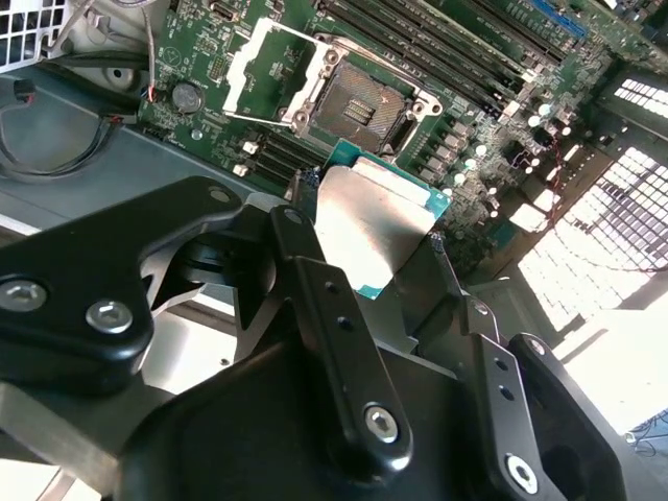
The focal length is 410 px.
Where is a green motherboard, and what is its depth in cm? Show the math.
Pixel: (444, 88)
Edges: (140, 118), (575, 118)
Size in the image = 575 − 140 = 435 px
Actual size ≈ 32.0 cm
Distance from the camera = focal length × actual size ÷ size in the image = 410 × 32.0 ÷ 435 = 30.2 cm
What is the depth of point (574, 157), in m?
0.301
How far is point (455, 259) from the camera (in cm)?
37.0
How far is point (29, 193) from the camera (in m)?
0.209
